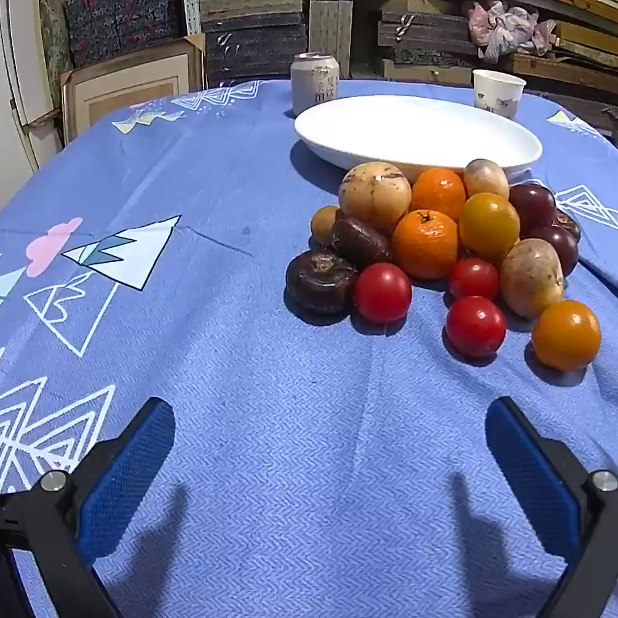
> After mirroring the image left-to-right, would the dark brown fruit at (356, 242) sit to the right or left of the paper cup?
Right
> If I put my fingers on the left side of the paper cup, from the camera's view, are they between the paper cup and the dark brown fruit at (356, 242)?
Yes
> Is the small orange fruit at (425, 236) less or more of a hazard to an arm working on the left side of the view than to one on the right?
Less
